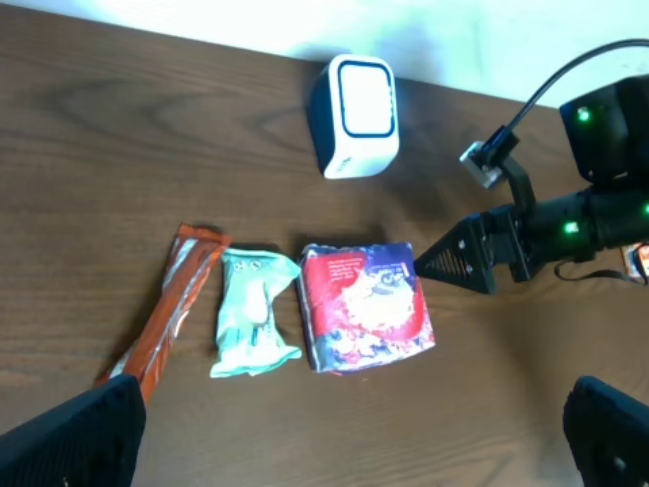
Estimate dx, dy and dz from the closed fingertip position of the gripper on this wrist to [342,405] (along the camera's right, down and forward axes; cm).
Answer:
(1.4, 13.6, 36.5)

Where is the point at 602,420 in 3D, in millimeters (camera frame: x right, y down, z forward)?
(52, 33, 78)

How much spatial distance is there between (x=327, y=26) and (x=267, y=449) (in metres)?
0.468

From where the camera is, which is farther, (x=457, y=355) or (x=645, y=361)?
(x=645, y=361)

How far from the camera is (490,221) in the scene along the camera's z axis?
36.2cm

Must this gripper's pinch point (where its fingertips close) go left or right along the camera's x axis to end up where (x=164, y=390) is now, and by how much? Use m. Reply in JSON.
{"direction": "left", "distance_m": 0.146}

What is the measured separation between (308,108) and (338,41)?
0.307 ft

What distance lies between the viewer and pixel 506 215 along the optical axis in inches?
14.03

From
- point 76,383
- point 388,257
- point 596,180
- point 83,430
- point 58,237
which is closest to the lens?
point 83,430

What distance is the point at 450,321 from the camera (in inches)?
21.76

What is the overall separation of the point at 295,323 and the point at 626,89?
0.356m

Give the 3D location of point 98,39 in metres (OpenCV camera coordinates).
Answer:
(-0.231, -0.209, 0.463)

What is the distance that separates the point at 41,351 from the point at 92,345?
0.036 m

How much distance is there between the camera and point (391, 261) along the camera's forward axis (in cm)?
46.8

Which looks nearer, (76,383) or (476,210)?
(76,383)

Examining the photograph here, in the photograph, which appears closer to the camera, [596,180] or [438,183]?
[596,180]

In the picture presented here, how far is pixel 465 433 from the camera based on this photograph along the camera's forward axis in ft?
1.682

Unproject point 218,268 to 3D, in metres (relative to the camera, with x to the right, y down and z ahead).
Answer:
(-0.105, 0.025, 0.446)

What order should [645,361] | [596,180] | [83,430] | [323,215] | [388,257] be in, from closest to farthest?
[83,430] → [596,180] → [388,257] → [323,215] → [645,361]

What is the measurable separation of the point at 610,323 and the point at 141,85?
0.765 meters

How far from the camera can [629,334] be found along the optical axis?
2.332 ft

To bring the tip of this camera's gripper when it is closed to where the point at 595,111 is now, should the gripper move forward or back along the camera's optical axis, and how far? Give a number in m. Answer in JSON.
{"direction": "forward", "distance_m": 0.221}

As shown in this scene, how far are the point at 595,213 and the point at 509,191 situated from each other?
362mm

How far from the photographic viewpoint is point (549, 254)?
0.362 metres

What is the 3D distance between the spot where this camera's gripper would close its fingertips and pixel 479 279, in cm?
28.9

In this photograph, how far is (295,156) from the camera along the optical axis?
52.4 centimetres

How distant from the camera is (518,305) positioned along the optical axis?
61.4 centimetres
